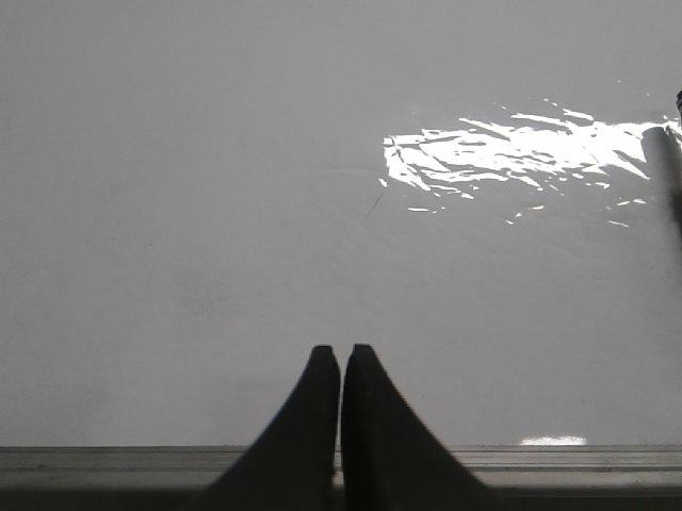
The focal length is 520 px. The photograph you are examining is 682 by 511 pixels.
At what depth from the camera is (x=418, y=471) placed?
0.228ft

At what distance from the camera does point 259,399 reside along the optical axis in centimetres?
25.8

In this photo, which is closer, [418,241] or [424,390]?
[424,390]

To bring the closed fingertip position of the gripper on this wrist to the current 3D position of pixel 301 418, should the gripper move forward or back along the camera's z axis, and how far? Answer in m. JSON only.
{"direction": "back", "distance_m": 0.034}

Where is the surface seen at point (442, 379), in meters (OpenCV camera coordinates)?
(0.050, 0.072, 0.260)

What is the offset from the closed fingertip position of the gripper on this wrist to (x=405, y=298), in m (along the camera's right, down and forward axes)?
(0.034, 0.000, 0.156)

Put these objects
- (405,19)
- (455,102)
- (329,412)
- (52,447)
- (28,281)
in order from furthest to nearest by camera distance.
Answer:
(405,19) → (455,102) → (28,281) → (52,447) → (329,412)

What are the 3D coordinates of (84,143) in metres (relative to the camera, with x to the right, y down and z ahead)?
(-0.149, -0.053, 0.307)

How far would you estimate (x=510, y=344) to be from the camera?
265 millimetres

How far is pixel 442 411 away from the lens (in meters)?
0.256

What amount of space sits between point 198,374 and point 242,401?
0.085 ft

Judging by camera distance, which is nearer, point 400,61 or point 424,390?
point 424,390

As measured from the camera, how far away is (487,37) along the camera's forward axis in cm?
32.7

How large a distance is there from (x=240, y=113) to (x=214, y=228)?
0.074m

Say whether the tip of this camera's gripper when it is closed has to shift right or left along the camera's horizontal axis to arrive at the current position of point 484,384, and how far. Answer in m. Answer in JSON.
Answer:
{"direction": "right", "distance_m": 0.070}

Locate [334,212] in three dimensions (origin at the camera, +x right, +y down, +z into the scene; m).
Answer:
(-0.004, -0.012, 0.289)

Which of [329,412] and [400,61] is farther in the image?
[400,61]

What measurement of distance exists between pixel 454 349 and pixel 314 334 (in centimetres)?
7.1

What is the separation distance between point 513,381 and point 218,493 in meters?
0.223

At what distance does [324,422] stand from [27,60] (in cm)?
34.4

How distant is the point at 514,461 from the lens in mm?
248

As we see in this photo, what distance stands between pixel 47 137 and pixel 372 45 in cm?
20.1

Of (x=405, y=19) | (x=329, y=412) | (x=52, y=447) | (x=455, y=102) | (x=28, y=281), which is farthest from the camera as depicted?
(x=405, y=19)

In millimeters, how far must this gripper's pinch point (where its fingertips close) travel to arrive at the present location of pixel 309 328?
153

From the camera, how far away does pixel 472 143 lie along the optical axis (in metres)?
0.303

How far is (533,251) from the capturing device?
0.918 feet

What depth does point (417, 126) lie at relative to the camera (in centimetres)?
30.8
